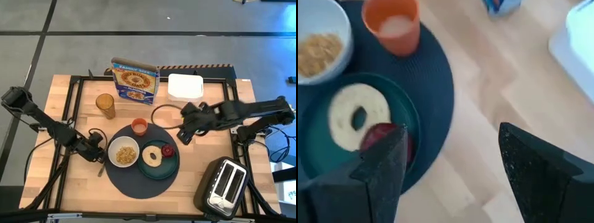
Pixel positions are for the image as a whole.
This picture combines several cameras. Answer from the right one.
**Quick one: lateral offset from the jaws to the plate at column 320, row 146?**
Left 19.5 centimeters.

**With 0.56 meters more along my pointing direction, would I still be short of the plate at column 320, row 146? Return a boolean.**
False

